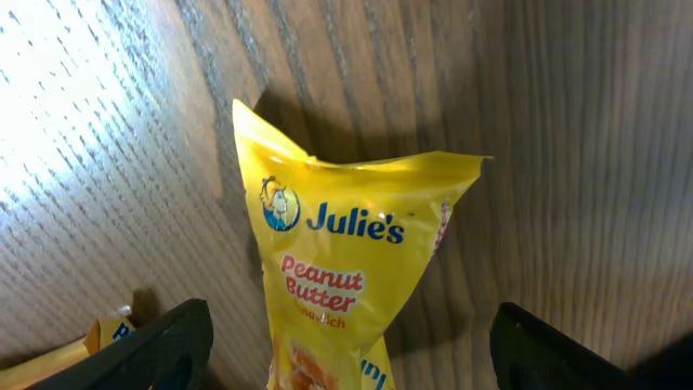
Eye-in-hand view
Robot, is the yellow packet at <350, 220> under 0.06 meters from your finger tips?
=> yes
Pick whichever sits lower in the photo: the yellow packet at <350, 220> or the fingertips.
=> the fingertips
